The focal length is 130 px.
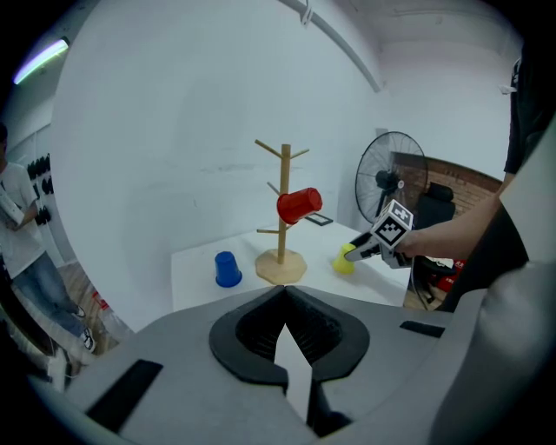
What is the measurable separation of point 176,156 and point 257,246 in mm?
428

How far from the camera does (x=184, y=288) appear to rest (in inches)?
11.23

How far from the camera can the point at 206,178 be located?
41.9 cm

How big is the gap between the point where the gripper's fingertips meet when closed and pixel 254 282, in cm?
26.5

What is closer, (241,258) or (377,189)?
(241,258)

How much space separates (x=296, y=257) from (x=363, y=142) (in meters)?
1.33

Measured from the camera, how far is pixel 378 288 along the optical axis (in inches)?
12.22

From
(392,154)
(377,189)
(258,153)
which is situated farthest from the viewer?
(377,189)

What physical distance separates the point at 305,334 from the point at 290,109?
29.81 inches

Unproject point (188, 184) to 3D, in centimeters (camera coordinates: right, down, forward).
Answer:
(-31.9, -13.2, 38.6)

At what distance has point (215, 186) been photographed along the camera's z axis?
450 mm

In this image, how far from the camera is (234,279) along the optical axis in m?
0.32

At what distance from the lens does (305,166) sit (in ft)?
2.26

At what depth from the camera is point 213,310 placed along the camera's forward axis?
0.06 metres

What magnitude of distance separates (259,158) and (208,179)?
0.22 metres

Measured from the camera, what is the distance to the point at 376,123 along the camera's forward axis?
111.7cm

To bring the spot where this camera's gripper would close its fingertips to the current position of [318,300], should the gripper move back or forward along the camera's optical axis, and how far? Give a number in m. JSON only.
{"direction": "back", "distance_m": 0.035}

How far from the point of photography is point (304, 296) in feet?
0.27

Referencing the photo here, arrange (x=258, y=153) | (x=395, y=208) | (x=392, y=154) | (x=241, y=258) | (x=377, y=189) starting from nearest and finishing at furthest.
(x=395, y=208), (x=241, y=258), (x=258, y=153), (x=392, y=154), (x=377, y=189)

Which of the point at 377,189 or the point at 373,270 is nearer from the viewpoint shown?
the point at 373,270

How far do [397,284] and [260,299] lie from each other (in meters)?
0.47

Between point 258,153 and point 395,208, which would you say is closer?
point 395,208

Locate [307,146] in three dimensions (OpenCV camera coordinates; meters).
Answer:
(0.140, -0.417, 0.647)

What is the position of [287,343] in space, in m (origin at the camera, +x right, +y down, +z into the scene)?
(0.013, 0.231, 0.198)

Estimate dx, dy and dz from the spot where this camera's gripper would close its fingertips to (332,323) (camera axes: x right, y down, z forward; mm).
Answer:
(17, -4, -57)

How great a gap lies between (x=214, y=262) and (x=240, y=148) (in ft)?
1.41

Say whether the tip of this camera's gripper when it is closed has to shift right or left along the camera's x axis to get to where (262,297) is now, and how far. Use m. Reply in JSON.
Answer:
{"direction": "left", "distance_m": 0.020}
